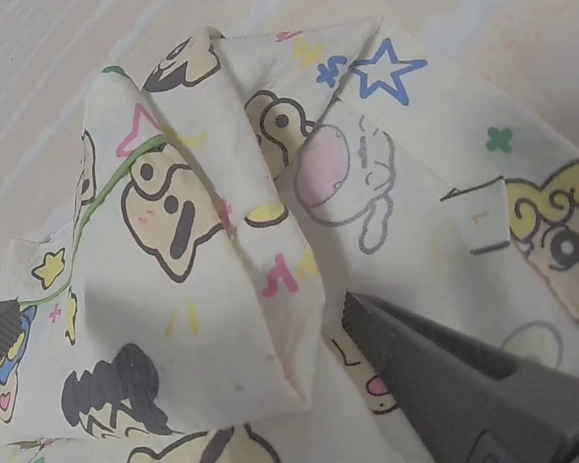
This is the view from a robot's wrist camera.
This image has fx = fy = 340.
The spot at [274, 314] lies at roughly 8.8cm from the camera.
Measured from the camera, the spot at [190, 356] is 8.8cm away.
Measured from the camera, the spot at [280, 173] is 11.8cm away.
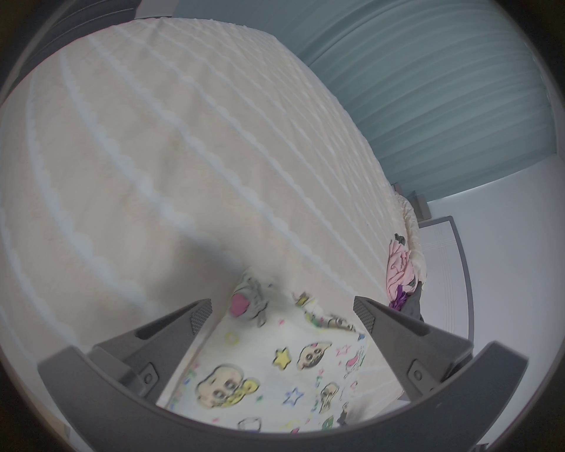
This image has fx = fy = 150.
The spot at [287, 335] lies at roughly 11.7cm from the camera.
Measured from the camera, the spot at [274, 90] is 29.3cm away.
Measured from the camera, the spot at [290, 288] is 18.6cm away.
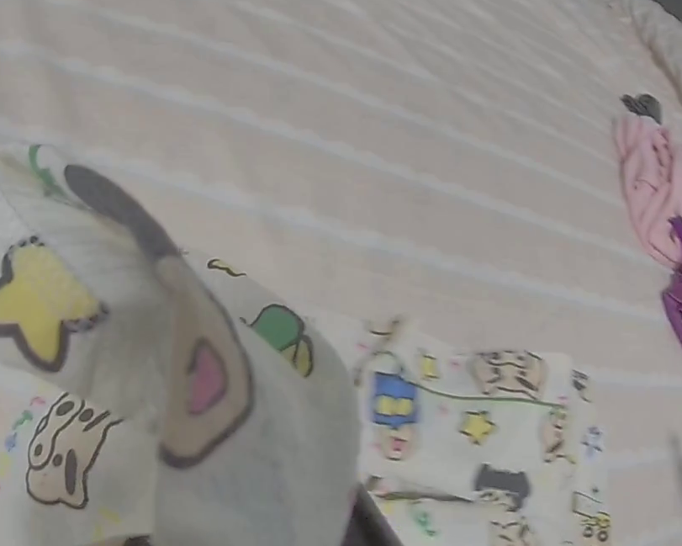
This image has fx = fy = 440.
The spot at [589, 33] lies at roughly 81.8cm from the camera.
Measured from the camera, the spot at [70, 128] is 25.7cm away.
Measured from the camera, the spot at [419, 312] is 32.1cm away.
